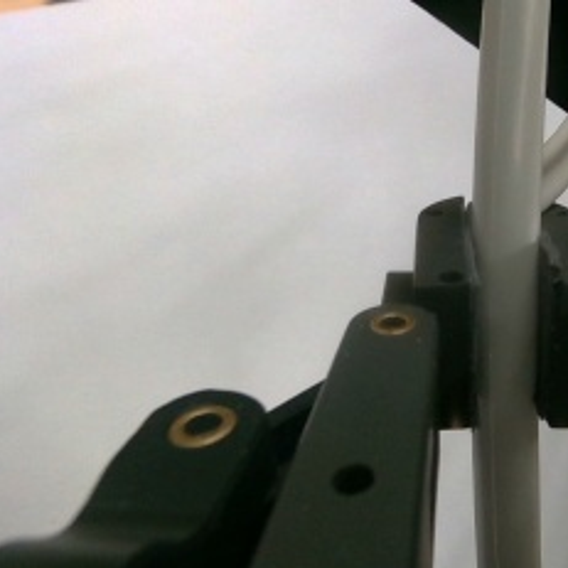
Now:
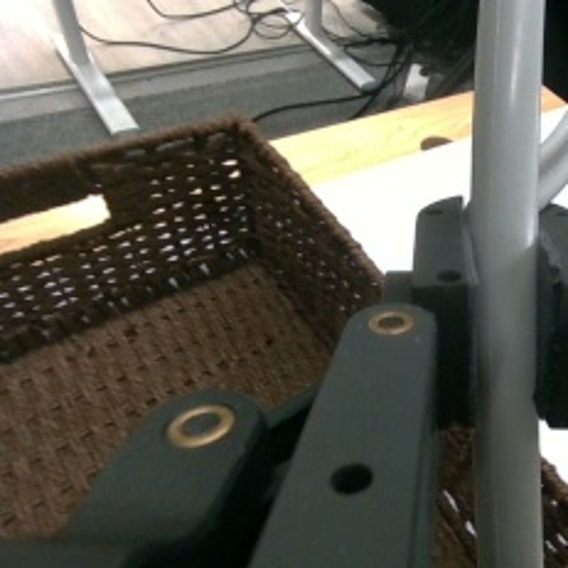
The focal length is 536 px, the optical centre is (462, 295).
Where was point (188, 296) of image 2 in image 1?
out of view
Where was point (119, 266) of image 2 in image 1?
out of view
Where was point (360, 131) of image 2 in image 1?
out of view
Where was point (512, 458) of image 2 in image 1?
moved
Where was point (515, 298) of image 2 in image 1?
moved
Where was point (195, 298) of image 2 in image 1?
out of view
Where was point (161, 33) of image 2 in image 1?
out of view
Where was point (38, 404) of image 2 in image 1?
out of view
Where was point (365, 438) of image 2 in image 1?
on the gripper
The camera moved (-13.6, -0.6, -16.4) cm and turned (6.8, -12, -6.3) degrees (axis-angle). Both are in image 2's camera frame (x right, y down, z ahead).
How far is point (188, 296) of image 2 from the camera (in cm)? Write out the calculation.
Same point in image 1: out of view, so can't triangulate
Depth ≈ 37.8 cm
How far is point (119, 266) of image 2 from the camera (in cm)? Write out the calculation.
Same point in image 1: out of view, so can't triangulate
Depth ≈ 34.8 cm
